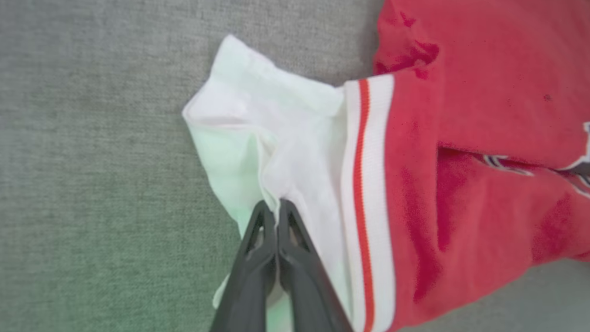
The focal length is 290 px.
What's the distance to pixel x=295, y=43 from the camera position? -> 11.8 cm
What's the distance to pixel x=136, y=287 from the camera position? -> 10.1 cm
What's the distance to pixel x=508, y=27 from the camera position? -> 15.3 cm
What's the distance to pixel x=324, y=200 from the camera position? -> 10.3 cm
